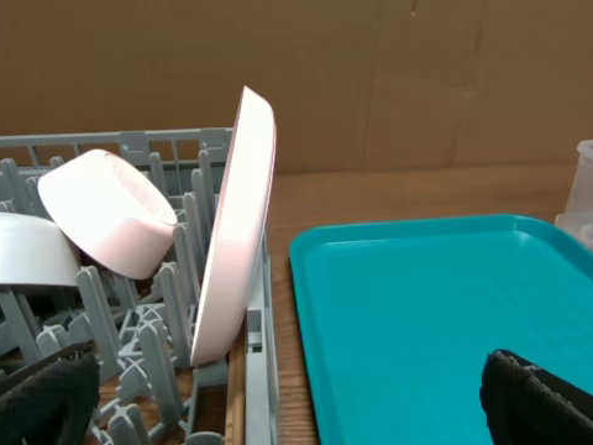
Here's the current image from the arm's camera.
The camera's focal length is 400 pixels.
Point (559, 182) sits 59.3 centimetres from the camera.
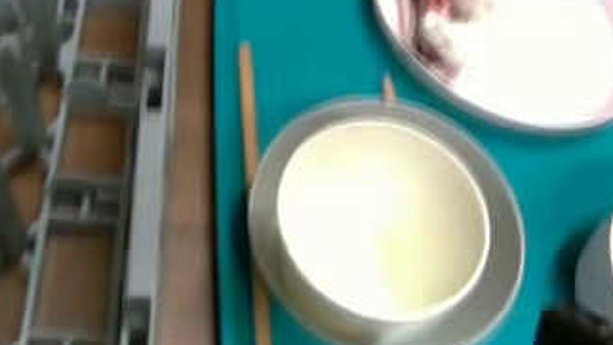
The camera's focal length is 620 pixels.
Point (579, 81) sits 40.7 centimetres from the camera.
